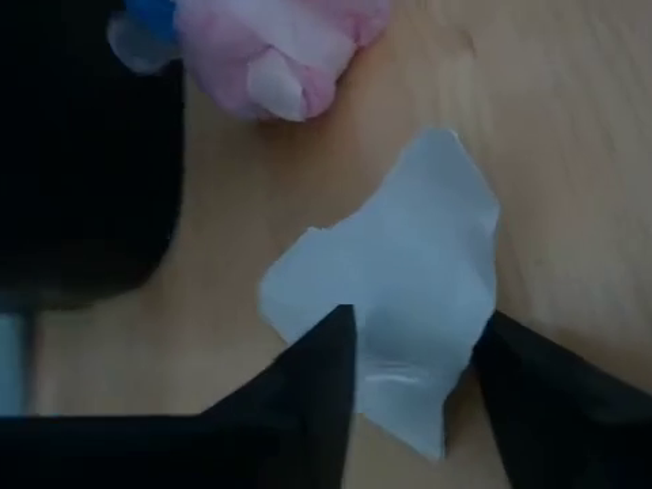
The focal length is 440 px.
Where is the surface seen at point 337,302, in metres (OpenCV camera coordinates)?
(0.004, 0.017, 0.129)

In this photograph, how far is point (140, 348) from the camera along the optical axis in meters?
0.22

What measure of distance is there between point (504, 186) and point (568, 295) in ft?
0.11

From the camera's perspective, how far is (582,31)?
0.367 feet

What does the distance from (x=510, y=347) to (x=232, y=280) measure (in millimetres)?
130

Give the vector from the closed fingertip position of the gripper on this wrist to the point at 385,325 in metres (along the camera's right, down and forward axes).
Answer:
(-0.005, 0.002, 0.008)

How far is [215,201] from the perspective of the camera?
20.4cm

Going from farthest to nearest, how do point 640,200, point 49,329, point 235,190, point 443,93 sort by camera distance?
point 49,329 > point 235,190 > point 443,93 > point 640,200

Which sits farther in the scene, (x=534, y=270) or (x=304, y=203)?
(x=304, y=203)

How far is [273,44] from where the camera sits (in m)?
0.14

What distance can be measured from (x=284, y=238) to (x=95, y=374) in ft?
0.48

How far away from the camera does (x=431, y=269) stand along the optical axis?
0.11 m

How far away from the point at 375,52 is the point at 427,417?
12.5 centimetres

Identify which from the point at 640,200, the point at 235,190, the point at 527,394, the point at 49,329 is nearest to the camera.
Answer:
the point at 527,394

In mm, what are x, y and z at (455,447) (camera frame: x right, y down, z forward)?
(34, 53, 111)

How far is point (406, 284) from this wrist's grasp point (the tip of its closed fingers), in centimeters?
1.1

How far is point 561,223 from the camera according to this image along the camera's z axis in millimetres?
105

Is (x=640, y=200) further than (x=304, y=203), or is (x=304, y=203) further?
(x=304, y=203)

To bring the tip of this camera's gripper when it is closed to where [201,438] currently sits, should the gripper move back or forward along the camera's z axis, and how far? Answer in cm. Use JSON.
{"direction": "back", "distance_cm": 7.2}

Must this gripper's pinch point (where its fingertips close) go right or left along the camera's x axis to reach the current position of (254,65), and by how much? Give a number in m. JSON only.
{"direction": "left", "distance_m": 0.043}

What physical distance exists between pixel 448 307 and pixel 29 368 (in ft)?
0.96

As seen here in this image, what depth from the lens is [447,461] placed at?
0.367ft

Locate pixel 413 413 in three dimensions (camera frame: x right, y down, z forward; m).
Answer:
(0.023, 0.044, 0.113)

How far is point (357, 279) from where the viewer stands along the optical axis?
125mm

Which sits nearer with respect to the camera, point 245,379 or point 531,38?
point 531,38

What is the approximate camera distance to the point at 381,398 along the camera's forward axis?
0.385 ft
